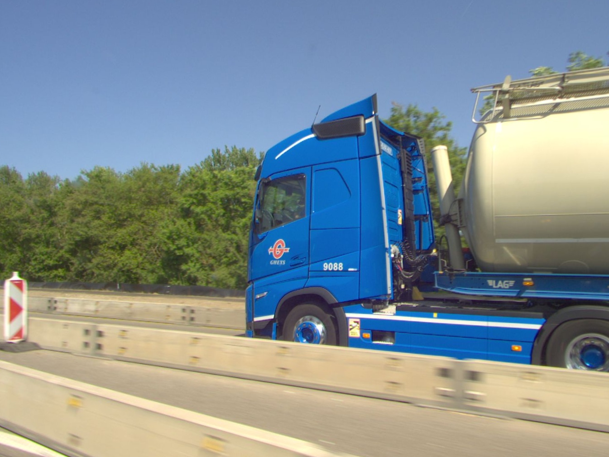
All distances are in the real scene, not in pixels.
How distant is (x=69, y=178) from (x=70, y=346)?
31.8 metres

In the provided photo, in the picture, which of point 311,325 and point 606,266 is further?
point 311,325

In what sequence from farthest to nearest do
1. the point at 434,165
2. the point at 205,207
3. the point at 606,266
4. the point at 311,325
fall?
the point at 205,207
the point at 434,165
the point at 311,325
the point at 606,266

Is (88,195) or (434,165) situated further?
(88,195)

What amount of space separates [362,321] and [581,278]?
290cm

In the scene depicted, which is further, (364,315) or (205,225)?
(205,225)

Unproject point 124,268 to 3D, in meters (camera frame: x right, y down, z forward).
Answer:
(-13.96, 3.04, 36.39)

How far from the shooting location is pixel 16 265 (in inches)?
1434

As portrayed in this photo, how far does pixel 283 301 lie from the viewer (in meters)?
6.93

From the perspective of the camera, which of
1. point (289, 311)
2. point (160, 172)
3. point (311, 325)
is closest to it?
point (289, 311)

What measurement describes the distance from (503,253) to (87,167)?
35.7 meters

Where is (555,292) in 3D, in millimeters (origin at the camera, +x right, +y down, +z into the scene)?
(3200, 778, 5346)

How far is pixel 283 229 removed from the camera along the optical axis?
6856 millimetres

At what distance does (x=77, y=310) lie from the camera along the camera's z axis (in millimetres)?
14801

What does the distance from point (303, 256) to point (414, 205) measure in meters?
1.84

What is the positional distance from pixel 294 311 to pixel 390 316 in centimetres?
153

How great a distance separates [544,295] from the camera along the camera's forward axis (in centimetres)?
543

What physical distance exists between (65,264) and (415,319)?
1584 inches

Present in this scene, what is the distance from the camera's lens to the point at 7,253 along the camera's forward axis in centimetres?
3694

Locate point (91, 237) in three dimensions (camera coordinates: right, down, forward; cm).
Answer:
(-1491, 63, 3332)

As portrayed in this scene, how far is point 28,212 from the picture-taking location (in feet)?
113

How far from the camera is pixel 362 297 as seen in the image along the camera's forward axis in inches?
243

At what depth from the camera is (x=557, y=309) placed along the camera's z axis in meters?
6.14
